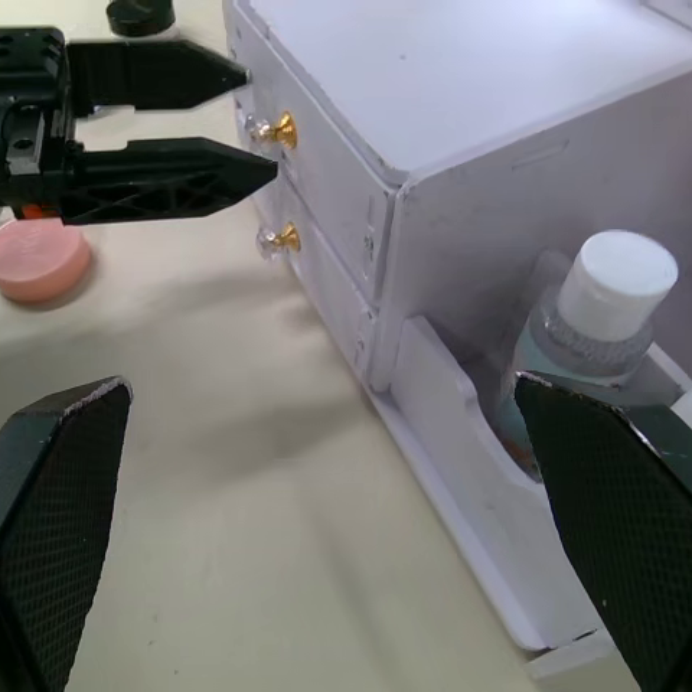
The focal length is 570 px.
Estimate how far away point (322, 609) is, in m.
0.197
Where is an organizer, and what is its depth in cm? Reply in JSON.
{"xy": [479, 136], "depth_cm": 15.0}
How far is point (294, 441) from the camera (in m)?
0.234
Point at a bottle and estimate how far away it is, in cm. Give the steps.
Location: (587, 332)
Edges: (534, 309), (624, 384)
Apparent size = √((624 - 534)² + (384 - 309)²) = 117 px
Physical size ≈ 3.1 cm
Distance from the camera = focal length × physical size / apparent size = 570 × 3.1 / 117 = 15.1 cm
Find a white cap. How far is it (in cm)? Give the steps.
Location: (623, 273)
Edges: (579, 330), (648, 238)
Apparent size = √((648 - 579)² + (330 - 238)²) = 115 px
Physical size ≈ 2.8 cm
Distance from the camera = focal length × physical size / apparent size = 570 × 2.8 / 115 = 13.9 cm
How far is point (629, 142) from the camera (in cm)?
17.1
